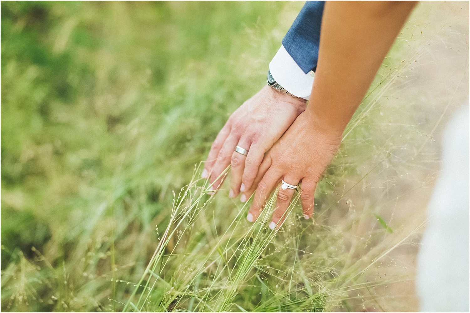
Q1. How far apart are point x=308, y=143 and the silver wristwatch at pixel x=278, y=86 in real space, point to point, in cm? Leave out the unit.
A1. 10.0

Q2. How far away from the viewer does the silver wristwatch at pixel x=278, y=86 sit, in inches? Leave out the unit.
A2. 17.6

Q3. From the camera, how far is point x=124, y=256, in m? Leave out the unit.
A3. 0.550

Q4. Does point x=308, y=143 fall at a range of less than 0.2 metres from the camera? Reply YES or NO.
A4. NO

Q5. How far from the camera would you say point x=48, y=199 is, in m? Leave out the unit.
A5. 0.602

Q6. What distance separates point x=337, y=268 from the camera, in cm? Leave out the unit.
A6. 44.1

